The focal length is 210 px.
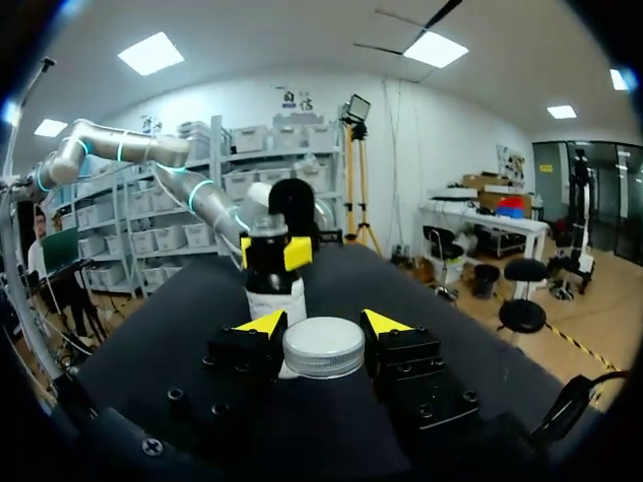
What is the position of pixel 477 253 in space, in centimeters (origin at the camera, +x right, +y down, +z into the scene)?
(220.1, 17.3, 243.1)

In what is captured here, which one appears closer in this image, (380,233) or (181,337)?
(181,337)

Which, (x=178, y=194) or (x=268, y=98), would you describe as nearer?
(x=178, y=194)

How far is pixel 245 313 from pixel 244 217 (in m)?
0.201

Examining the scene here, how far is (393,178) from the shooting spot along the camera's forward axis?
7.680 ft

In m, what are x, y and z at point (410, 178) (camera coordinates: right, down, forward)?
(1.083, -0.768, 2.365)

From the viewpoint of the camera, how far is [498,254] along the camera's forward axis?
2137 mm

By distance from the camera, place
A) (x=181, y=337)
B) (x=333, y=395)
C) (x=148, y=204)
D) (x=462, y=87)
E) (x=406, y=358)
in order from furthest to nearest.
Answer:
(x=462, y=87) → (x=148, y=204) → (x=181, y=337) → (x=333, y=395) → (x=406, y=358)

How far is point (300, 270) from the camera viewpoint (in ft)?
2.079

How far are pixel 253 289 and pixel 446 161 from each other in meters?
2.979

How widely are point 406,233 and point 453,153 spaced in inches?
52.73

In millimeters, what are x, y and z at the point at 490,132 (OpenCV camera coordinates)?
(2713, -1768, 2315)

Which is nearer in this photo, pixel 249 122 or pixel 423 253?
pixel 249 122

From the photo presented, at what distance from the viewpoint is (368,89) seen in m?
2.045

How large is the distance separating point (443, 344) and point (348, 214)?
5.606 ft

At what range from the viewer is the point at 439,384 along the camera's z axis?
0.174ft

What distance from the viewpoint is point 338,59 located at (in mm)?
1719

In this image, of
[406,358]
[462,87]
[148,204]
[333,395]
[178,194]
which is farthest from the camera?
[462,87]

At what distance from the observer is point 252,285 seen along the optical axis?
20.1 centimetres

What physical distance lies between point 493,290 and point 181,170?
2203 mm

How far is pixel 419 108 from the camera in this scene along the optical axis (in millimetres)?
2155

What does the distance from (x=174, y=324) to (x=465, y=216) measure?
2.031 meters

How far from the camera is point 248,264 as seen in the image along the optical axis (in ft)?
0.674
